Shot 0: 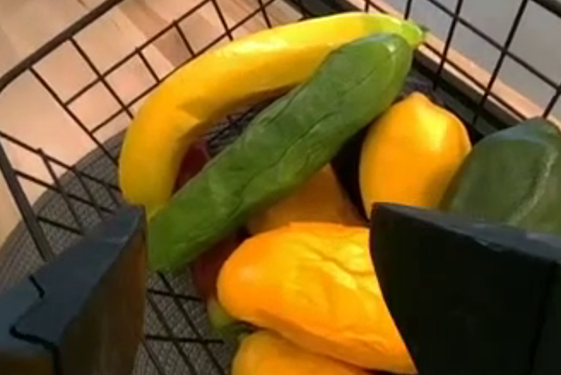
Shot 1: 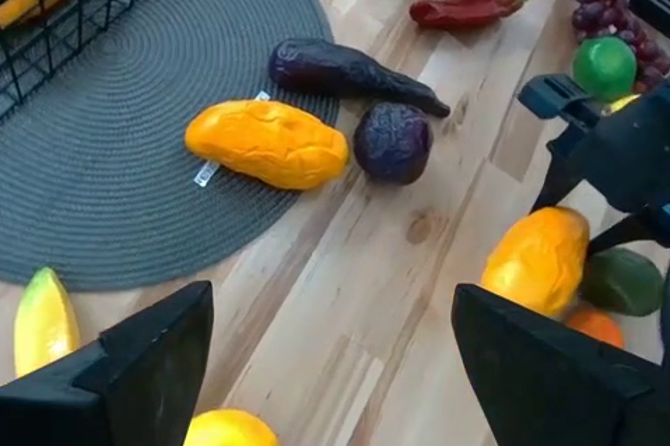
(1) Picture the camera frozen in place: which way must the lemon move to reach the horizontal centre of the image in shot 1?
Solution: Right.
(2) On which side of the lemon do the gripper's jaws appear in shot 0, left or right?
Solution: Left.
